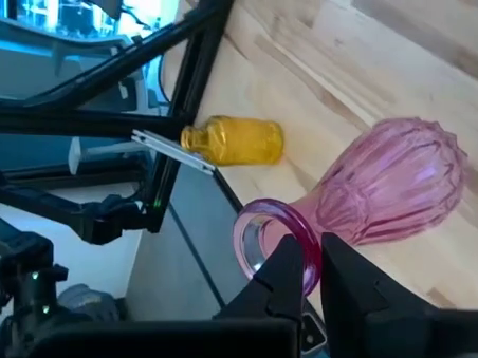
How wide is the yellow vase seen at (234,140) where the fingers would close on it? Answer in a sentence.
I'd put it at 2.3 inches.
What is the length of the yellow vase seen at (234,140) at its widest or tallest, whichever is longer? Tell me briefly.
5.2 inches or so.
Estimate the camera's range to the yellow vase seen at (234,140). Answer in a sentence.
It's roughly 16.7 inches from the lens.
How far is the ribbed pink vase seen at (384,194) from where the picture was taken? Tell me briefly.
Close to 5.4 inches.
